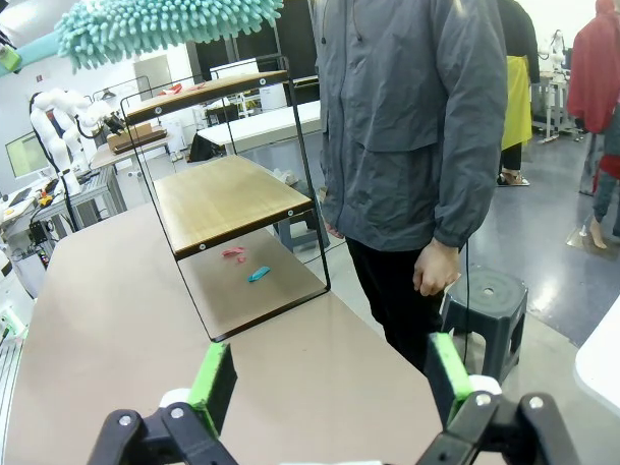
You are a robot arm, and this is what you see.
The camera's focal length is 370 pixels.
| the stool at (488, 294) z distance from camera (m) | 1.11 |
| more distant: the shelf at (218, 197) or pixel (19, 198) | pixel (19, 198) |
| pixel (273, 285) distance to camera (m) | 0.63 |
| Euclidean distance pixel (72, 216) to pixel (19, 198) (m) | 0.70 |
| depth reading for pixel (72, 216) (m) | 2.03 |
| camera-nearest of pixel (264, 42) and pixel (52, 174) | pixel (52, 174) |
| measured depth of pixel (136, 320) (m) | 0.60 |
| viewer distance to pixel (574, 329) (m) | 1.26 |
